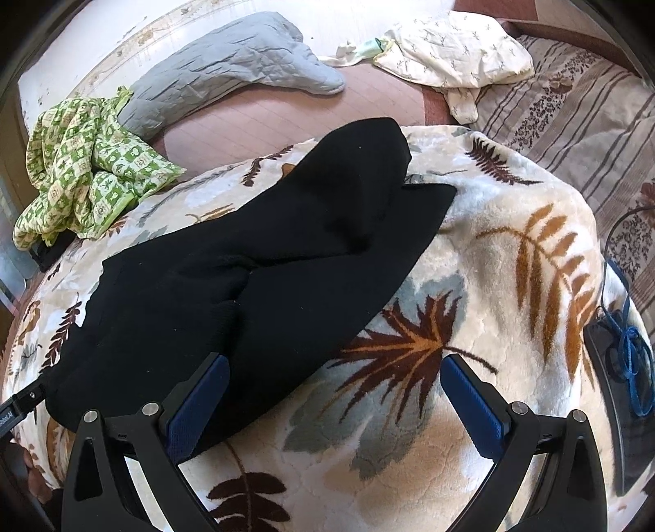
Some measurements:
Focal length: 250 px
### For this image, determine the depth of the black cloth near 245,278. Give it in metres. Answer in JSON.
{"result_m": 0.204}

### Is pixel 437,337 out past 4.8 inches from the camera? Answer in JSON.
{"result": true}

